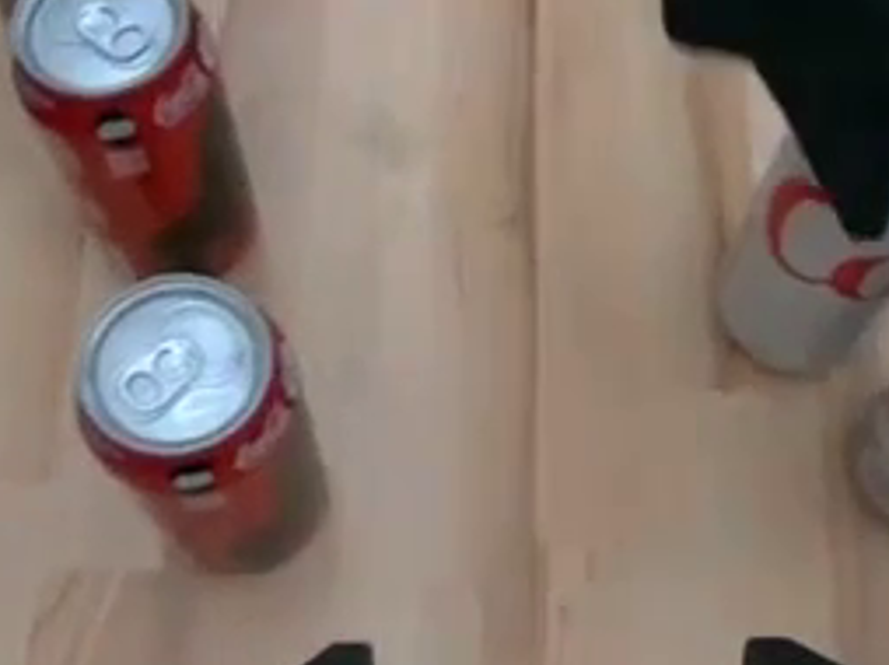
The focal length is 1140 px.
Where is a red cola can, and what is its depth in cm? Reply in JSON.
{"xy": [117, 78], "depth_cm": 34.7}
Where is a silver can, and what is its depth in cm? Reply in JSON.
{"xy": [810, 281], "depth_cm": 38.9}
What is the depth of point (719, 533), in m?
0.434
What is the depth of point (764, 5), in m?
0.232
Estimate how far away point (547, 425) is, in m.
0.445
